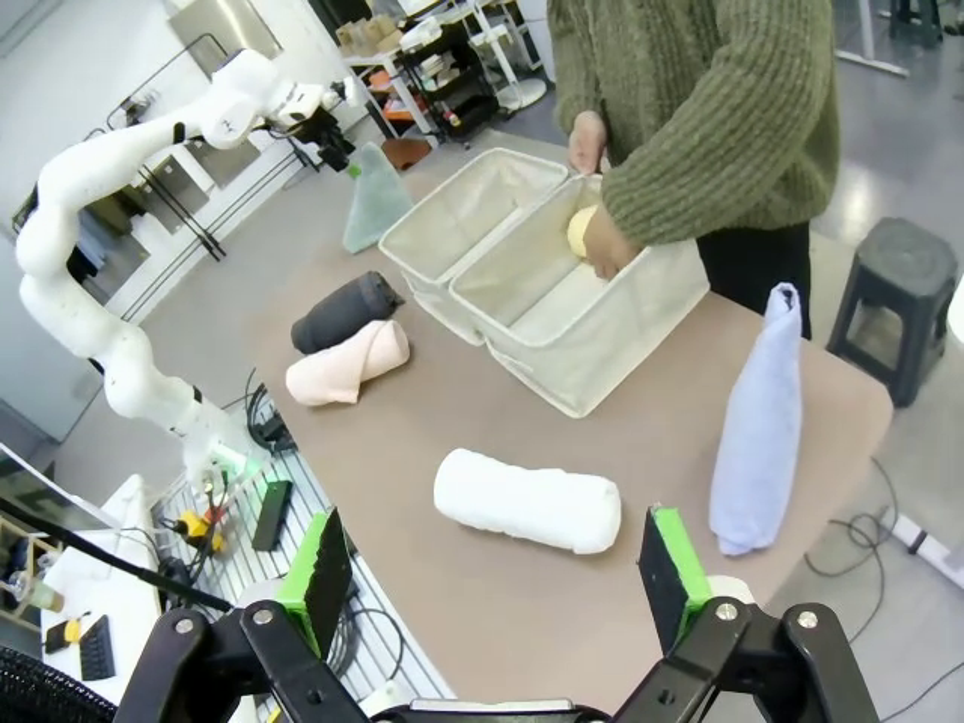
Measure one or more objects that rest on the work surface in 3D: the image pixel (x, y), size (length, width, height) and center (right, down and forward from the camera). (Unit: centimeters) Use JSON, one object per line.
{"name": "light blue rolled towel", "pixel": [758, 451], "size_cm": [20.7, 8.0, 18.6], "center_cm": [27.0, 6.7, 47.9]}
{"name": "white rolled towel", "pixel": [580, 514], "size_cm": [21.2, 7.8, 7.9], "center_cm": [5.6, 16.6, 59.8]}

